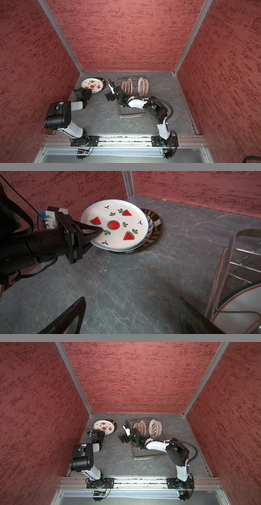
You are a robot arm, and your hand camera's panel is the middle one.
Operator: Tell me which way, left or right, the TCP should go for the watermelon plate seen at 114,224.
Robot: The answer is left.
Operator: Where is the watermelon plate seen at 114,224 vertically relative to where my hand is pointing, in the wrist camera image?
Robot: Just 2.4 cm up.
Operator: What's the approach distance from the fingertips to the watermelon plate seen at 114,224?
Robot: 23.4 cm or so.
